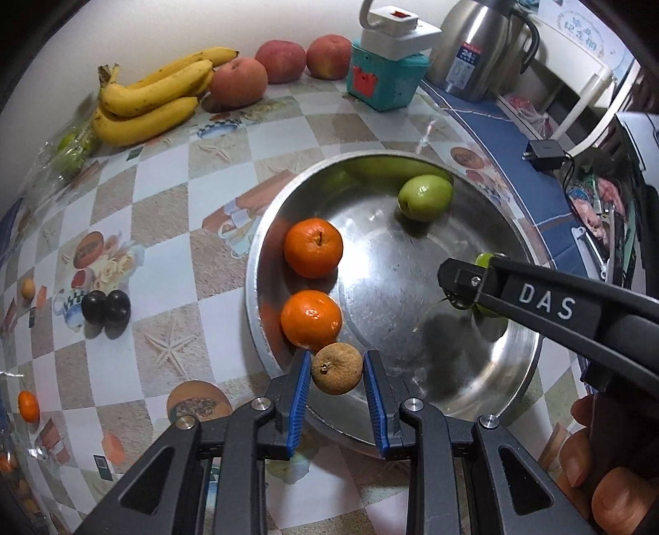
<question>Where, right or left, would the steel bowl at pixel 470,363 be in a left-right mirrored copy of the picture? Return JSON.</question>
<answer>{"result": "left"}</answer>
<question>Left or right: which direction should I push the steel bowl at pixel 470,363 to widen its gap from the photo's centre line? Return JSON.</question>
<answer>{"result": "right"}</answer>
